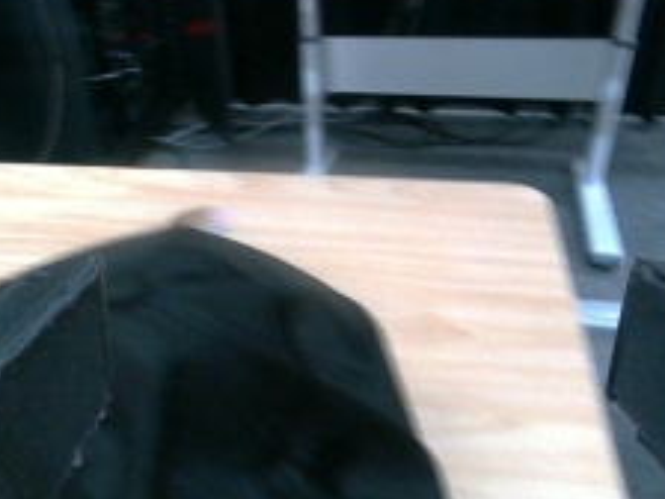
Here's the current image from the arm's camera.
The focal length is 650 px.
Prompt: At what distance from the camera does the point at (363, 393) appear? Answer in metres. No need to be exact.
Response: 0.2

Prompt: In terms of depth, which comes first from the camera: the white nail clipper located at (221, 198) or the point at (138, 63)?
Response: White nail clipper not found

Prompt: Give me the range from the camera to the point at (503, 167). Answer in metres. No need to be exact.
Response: 1.9

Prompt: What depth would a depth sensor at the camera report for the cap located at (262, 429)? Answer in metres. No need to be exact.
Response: 0.2

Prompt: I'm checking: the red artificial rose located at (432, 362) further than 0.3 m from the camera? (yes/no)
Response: Not in view

